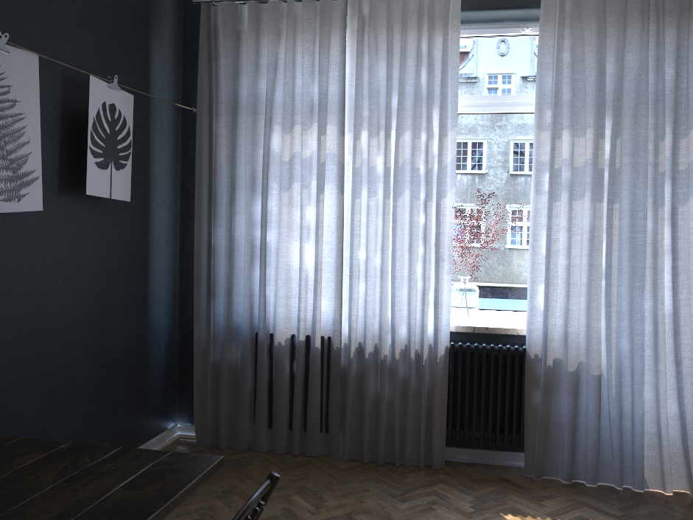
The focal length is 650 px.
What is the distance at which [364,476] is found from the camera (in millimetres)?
3687

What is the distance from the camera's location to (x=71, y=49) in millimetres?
3143

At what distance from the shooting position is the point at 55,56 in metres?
3.03

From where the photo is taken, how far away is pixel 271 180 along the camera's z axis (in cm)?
404

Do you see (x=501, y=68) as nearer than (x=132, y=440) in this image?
No

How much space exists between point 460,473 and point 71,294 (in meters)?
2.34

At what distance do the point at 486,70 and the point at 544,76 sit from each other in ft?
1.71

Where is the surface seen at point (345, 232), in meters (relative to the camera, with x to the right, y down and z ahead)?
(0.00, -0.17, 3.90)

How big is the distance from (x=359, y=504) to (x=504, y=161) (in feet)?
7.29

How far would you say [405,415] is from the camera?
3.89 metres

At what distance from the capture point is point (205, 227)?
4.10 m

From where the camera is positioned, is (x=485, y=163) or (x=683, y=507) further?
(x=485, y=163)

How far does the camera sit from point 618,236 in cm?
358

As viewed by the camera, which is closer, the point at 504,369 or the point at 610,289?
the point at 610,289

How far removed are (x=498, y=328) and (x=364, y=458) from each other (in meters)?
1.11

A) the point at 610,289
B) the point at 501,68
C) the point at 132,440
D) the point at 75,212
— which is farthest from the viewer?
the point at 501,68

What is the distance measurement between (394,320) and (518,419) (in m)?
0.97

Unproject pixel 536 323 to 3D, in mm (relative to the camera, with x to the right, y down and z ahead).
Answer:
(1082, 363, 3705)

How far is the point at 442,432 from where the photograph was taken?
3.84 meters

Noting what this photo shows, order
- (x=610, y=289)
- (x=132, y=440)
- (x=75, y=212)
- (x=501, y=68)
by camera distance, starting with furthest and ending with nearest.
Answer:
(x=501, y=68) → (x=132, y=440) → (x=610, y=289) → (x=75, y=212)

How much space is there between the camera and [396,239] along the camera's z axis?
12.5 feet

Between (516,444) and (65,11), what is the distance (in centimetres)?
338

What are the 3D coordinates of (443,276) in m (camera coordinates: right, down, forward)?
(0.56, 0.10, 3.78)
